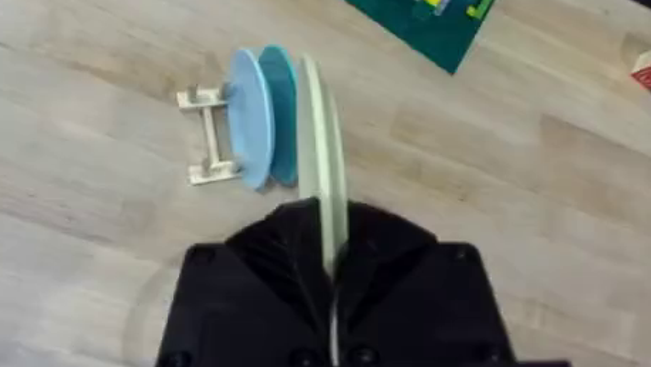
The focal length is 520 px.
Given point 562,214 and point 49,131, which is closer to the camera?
point 49,131

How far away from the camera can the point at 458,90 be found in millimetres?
549

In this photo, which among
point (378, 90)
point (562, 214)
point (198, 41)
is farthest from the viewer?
point (562, 214)

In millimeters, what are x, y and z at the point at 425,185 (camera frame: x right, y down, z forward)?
(102, 2, 527)

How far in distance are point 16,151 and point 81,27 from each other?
0.400 feet

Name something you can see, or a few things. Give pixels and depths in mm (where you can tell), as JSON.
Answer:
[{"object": "pale yellow plate", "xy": [327, 195]}, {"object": "counter", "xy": [23, 209], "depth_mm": 434}, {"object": "dish rack", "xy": [212, 135], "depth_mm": 472}]

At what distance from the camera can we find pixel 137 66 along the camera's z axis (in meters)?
0.47

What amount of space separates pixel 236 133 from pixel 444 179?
21.7 centimetres

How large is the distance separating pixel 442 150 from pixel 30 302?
1.315ft

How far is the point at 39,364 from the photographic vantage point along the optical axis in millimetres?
426

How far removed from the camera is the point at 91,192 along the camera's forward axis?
44.9 cm

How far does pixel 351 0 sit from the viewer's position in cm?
52.7

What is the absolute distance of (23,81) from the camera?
0.44m

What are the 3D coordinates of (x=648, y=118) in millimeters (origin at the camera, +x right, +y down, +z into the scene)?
(381, -76, 609)

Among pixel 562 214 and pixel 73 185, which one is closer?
pixel 73 185

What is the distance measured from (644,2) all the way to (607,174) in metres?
1.51

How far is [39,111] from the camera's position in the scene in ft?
1.46

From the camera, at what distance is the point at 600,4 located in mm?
610
